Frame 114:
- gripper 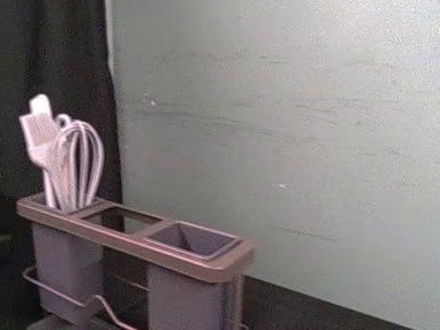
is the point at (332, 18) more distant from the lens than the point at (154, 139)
No
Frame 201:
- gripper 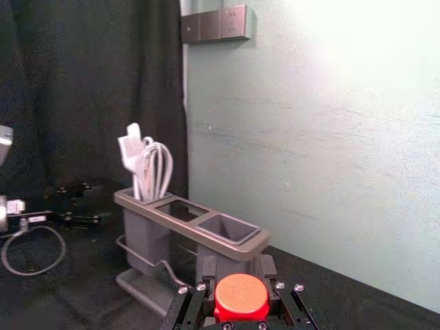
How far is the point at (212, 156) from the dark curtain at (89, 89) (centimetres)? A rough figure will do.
47 cm
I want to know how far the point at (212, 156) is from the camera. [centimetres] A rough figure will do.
102 cm
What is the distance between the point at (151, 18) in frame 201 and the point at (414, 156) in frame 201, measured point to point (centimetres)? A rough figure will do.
87 cm
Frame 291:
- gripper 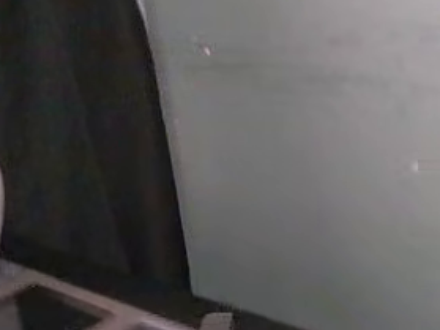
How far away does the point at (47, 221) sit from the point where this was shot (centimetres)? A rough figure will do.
100 cm
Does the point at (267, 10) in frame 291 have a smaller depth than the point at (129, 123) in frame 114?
Yes
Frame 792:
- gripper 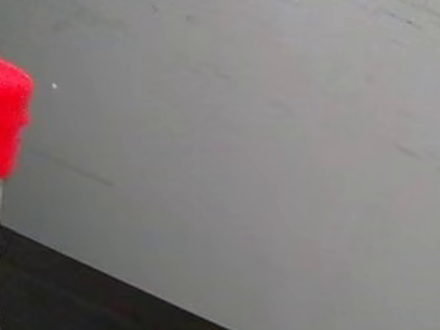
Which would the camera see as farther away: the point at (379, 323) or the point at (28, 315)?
The point at (379, 323)
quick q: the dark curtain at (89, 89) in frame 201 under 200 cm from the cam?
Yes
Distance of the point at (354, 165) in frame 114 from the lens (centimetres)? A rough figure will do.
84 cm
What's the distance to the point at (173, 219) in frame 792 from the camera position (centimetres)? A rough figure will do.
71 cm
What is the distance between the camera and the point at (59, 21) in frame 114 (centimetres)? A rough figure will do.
96 cm
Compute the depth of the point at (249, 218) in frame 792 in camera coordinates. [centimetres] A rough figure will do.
69 cm
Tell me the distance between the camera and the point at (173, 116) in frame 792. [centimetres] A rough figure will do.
68 cm
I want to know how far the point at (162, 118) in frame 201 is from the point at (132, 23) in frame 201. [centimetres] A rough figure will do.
32 cm
